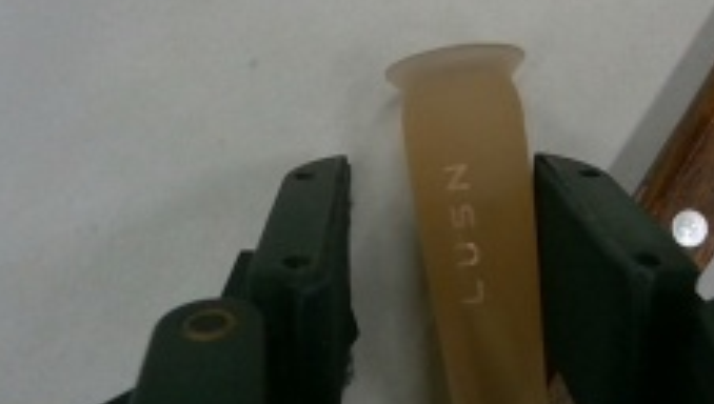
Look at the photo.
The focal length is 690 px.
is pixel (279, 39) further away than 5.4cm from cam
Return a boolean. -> True
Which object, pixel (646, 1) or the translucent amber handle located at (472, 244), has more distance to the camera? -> Pixel (646, 1).
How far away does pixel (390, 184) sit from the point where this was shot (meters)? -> About 0.112m.
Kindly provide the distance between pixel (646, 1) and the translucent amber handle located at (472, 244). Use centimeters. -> About 5.8cm.
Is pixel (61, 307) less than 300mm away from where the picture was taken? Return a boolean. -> True
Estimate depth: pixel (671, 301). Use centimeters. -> About 6.7cm.
